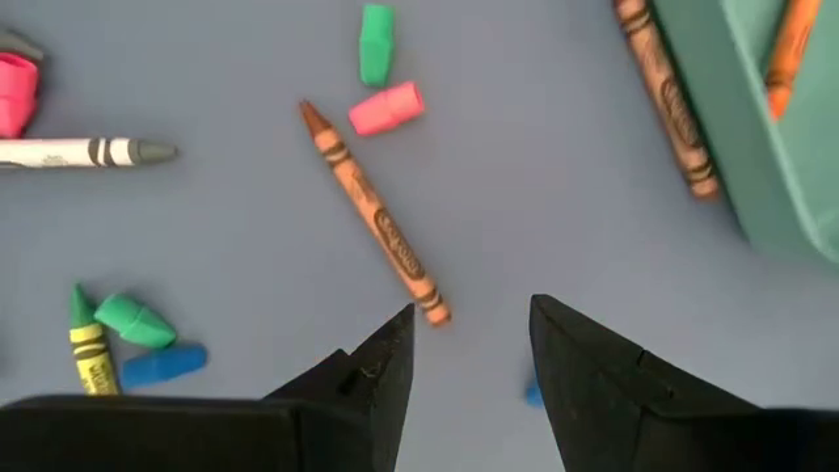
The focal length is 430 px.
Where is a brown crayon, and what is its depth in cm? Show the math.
Pixel: (331, 144)
Endpoints: (302, 101), (444, 323)
Span in pixels = sqrt((444 - 302)**2 + (323 - 101)**2) = 264 px
Physical span ~ 9.4 cm
Depth = focal length * physical span / span in pixels = 430 * 9.4 / 264 = 15.3 cm
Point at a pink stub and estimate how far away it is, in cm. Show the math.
Pixel: (395, 105)
Endpoints: (353, 126), (420, 93)
Span in pixels = sqrt((420 - 353)**2 + (126 - 93)**2) = 75 px
Physical span ~ 2.5 cm
Depth = focal length * physical span / span in pixels = 430 * 2.5 / 75 = 14.3 cm
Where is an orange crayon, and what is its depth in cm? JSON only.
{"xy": [779, 80], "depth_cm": 15.1}
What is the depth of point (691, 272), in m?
0.17
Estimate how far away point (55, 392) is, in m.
0.15
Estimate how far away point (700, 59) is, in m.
0.14
